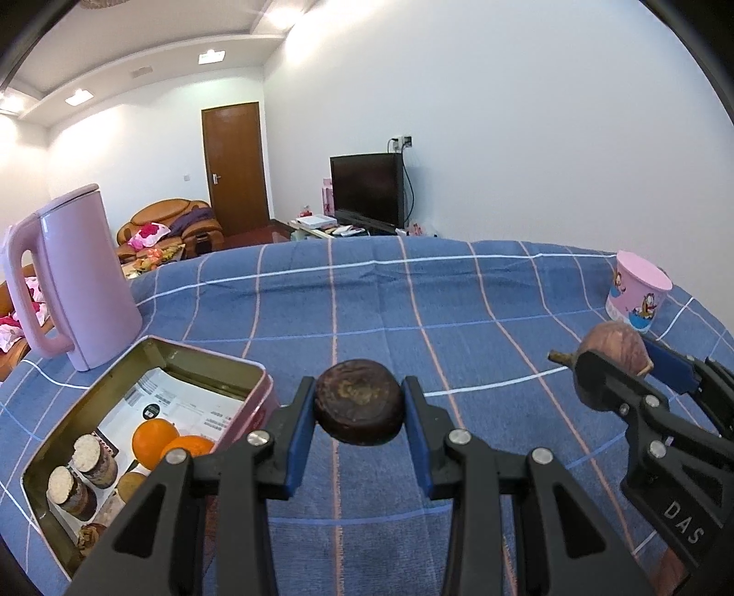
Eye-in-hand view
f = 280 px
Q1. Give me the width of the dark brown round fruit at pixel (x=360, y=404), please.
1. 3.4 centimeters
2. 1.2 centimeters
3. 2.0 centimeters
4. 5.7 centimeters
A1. 1

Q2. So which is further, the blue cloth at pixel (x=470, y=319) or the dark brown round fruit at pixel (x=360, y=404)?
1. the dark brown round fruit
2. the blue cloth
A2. 2

